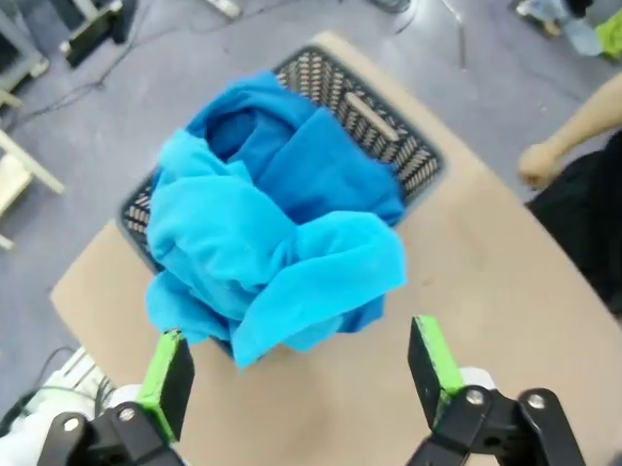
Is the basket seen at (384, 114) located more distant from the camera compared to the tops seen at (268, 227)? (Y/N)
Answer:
Y
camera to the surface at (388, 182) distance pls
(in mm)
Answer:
363 millimeters
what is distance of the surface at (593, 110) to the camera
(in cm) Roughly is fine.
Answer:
48 centimeters
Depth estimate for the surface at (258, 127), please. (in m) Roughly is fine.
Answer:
0.35 meters
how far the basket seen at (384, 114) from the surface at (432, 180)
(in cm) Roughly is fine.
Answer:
9 centimeters
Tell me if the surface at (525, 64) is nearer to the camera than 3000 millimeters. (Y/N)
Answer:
Y
